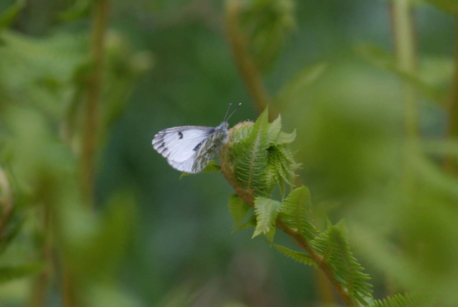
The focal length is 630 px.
Query: If you measured from the camera, would the fern leaflet at (253, 155) or the butterfly at (191, 145) be closer?
A. the butterfly B. the fern leaflet
Result: B
Query: Figure out the length of the fern leaflet at (253, 155).
Result: 27 millimetres.
